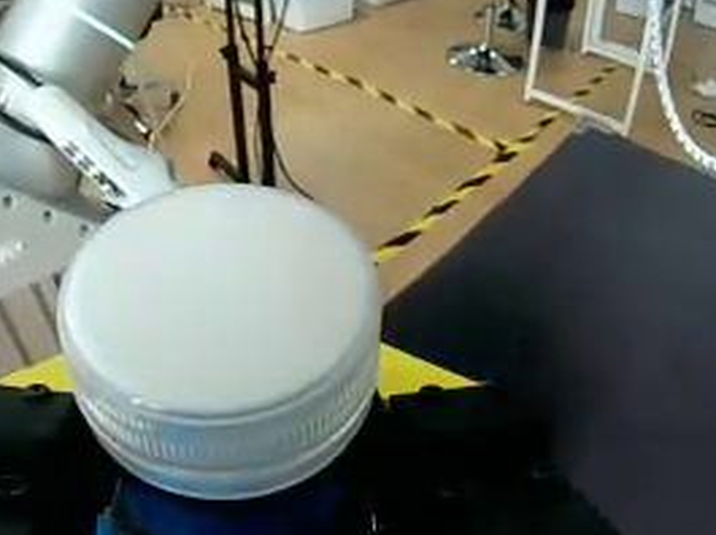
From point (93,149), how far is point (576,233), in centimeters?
37.1 centimetres.
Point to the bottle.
(220,347)
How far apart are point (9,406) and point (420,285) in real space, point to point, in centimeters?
31.2 centimetres.
